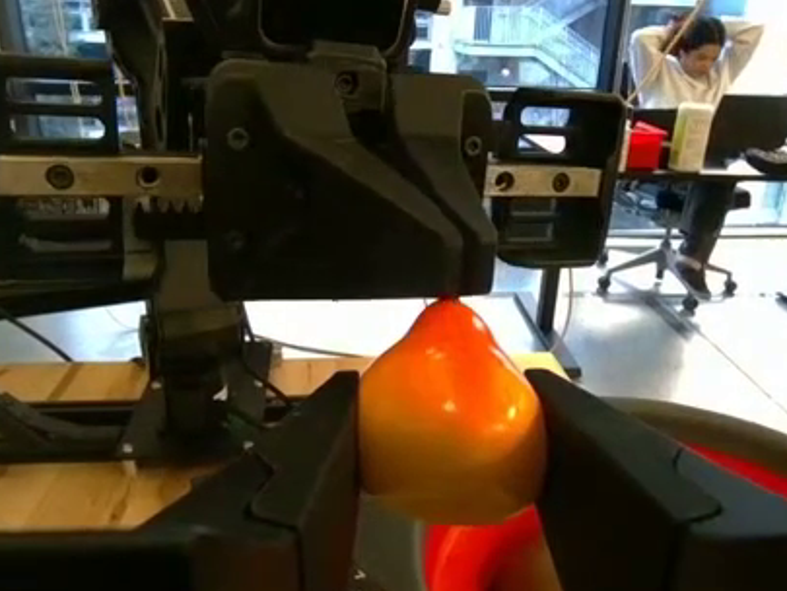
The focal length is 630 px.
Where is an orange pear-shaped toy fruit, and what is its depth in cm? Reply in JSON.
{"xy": [449, 418], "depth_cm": 8.6}
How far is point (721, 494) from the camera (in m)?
0.06
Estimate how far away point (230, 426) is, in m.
0.59
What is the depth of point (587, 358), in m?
2.59
